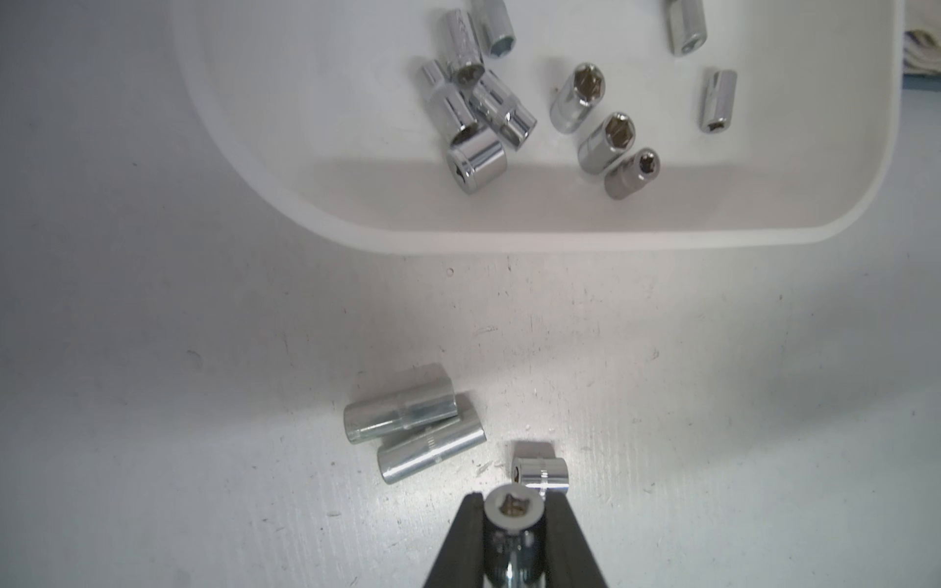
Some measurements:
Operator: width of the silver socket at (580, 94), in millimeters?
Robot: 17
